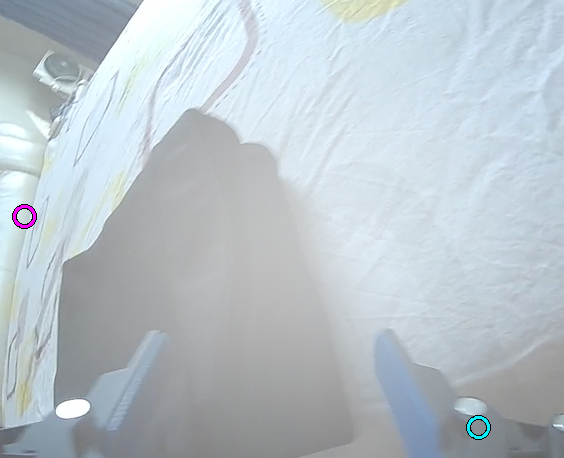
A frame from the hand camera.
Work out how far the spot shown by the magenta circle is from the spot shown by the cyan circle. 182.4 cm
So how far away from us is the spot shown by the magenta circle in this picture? 138.1 cm
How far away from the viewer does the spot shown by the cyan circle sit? 6.2 cm
